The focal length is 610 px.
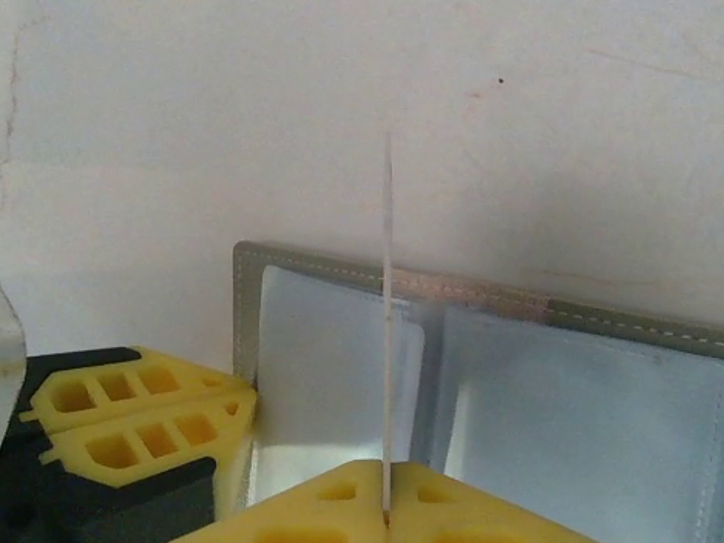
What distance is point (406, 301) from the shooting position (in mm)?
160

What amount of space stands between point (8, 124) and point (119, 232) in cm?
10.3

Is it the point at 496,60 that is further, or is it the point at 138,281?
the point at 138,281

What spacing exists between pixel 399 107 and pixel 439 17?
2.4 cm

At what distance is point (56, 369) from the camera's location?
0.160 m

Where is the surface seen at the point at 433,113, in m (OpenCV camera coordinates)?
(0.018, -0.040, 0.153)

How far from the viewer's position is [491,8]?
142 mm

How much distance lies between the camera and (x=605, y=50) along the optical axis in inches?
4.99

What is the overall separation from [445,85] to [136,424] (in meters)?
0.115

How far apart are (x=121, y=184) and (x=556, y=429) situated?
18.3cm

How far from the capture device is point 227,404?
0.579 feet

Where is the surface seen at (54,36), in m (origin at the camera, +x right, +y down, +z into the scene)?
(-0.129, -0.099, 0.258)

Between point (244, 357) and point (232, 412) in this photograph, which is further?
point (244, 357)

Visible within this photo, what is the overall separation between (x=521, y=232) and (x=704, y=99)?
0.151 ft

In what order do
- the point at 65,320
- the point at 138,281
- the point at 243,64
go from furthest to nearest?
the point at 65,320, the point at 138,281, the point at 243,64

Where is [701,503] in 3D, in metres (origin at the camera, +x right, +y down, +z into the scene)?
(0.068, 0.046, 0.118)

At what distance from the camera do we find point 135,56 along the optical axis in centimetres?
22.5

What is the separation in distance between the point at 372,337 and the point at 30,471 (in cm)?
8.5

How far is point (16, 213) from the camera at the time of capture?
288 mm

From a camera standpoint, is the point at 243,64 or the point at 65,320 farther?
the point at 65,320

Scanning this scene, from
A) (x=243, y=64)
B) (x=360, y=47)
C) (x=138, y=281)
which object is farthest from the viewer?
(x=138, y=281)

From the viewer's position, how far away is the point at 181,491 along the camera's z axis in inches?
5.69

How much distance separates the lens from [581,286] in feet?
0.437
